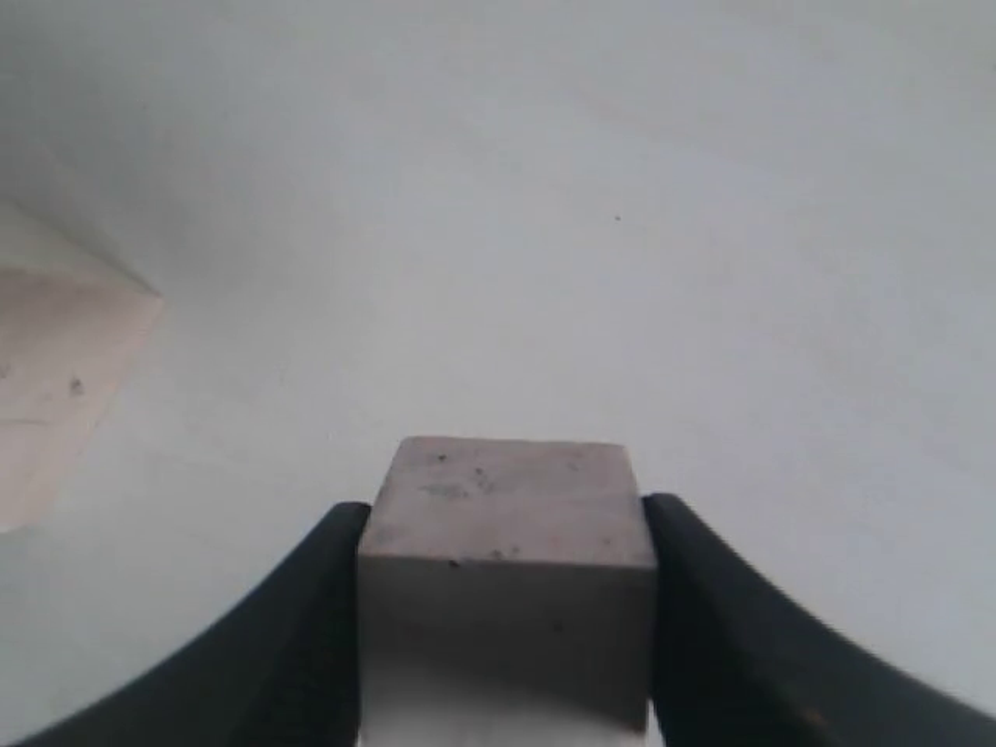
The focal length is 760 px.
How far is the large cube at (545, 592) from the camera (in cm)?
9.5
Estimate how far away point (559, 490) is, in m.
0.110
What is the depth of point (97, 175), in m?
0.243
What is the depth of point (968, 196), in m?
0.222
